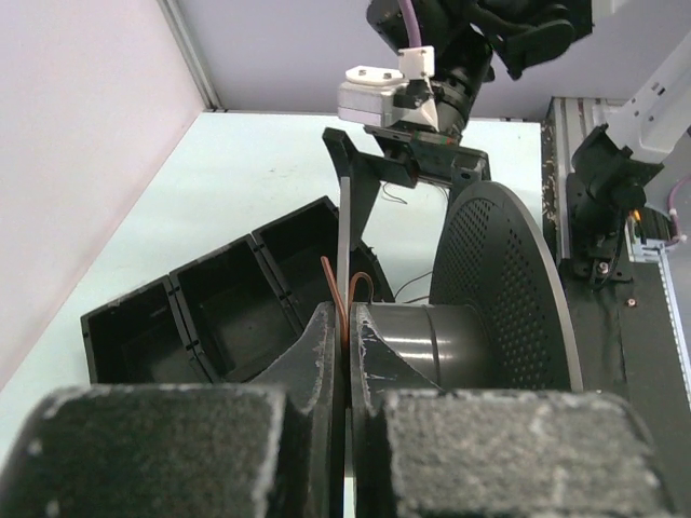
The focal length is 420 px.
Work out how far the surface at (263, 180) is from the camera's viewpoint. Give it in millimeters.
767 millimeters
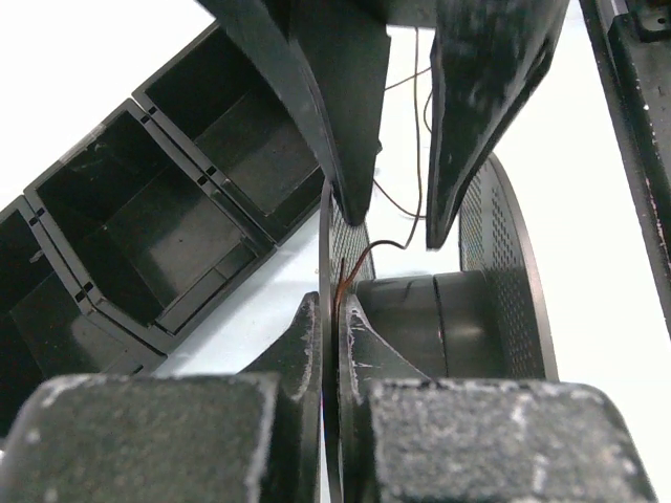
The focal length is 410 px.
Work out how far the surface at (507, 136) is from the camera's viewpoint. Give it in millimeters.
348 millimeters
